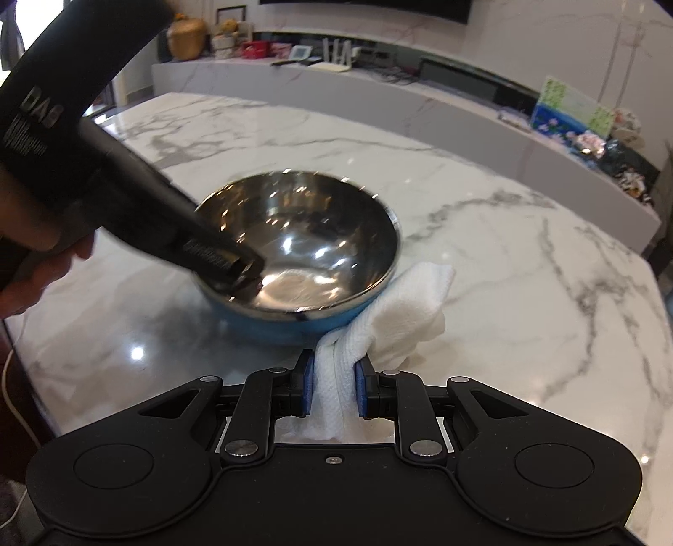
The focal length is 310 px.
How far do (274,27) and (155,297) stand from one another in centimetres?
205.9

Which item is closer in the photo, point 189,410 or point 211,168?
point 189,410

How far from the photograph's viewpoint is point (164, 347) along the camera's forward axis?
0.198 m

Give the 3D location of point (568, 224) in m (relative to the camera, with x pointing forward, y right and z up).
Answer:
(0.380, 0.357, 0.090)

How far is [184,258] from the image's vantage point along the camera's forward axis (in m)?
0.143

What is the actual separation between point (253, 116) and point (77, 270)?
413 millimetres

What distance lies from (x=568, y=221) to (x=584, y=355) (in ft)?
0.867

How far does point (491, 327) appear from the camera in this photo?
0.239 meters

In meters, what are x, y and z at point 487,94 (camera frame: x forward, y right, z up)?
(1.271, 0.783, 0.973)

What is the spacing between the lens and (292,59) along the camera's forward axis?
4.903ft

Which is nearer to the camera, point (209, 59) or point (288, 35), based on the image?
point (288, 35)

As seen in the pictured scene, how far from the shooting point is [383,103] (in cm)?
130.6

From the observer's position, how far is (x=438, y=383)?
0.664 ft

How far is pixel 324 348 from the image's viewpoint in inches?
5.35

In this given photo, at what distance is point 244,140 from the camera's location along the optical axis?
429 mm

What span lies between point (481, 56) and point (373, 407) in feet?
5.480

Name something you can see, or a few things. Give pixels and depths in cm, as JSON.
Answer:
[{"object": "white cloth", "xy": [399, 311], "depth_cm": 14.0}]

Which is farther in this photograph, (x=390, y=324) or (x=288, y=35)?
(x=288, y=35)
